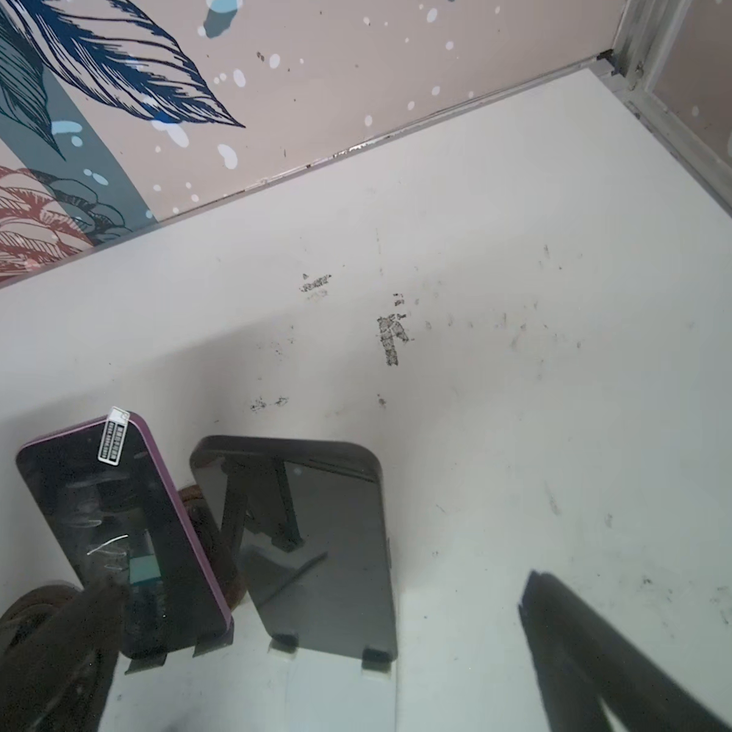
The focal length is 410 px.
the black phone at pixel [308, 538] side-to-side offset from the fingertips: left: 6 millimeters
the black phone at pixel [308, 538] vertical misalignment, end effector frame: down: 48 millimeters
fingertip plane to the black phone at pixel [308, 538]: 56 millimeters
